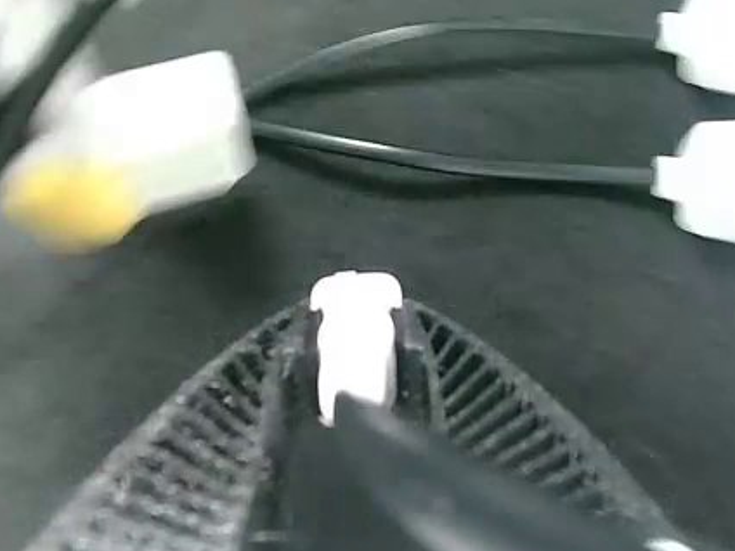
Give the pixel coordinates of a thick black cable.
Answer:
(481, 505)

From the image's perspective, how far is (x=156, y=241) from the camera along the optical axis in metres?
0.220

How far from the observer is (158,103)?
0.561ft

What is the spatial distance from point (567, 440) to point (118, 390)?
14.2 cm

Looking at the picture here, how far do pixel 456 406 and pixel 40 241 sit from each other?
0.504 feet

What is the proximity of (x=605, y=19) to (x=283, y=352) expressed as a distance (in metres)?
0.166

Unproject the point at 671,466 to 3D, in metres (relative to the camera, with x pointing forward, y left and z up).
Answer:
(0.193, -0.075, -0.047)

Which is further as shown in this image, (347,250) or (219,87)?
(347,250)

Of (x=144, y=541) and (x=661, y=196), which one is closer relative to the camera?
(x=144, y=541)

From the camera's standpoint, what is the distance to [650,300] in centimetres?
20.5

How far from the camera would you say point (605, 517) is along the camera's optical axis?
8.6cm

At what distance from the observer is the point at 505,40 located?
0.231 meters

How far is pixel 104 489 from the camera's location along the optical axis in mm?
93

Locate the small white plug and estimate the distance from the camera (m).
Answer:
[354, 330], 0.129 m

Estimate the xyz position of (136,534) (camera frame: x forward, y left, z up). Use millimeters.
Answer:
(87, 24, -27)

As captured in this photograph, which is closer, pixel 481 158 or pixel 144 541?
pixel 144 541

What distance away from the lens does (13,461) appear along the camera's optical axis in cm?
20.5

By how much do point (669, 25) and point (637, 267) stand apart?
73 mm

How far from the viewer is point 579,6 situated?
0.233 metres
